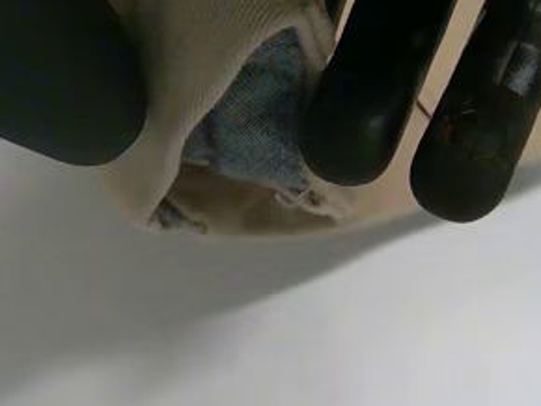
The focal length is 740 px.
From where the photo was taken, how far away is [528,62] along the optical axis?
120 mm

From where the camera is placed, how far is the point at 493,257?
332 millimetres

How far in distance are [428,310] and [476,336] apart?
28 mm

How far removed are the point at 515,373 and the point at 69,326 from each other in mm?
195

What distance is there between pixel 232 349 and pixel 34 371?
63 millimetres

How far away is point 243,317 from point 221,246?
0.02 m

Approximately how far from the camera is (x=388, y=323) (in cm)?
27.3

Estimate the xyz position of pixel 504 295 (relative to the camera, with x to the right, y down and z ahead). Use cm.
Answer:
(10.2, 4.0, 32.5)

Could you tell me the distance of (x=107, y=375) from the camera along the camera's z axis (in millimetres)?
196

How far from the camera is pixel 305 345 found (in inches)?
9.60

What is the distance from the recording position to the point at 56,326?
0.19m

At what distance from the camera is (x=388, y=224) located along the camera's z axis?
0.972 ft

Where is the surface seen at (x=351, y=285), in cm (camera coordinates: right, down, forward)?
(2.9, 3.0, 26.8)

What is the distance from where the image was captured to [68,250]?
0.666 feet

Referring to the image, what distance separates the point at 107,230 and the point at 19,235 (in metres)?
0.03

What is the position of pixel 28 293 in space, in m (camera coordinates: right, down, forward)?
(-0.064, 0.024, 0.191)

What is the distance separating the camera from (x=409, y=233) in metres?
0.30
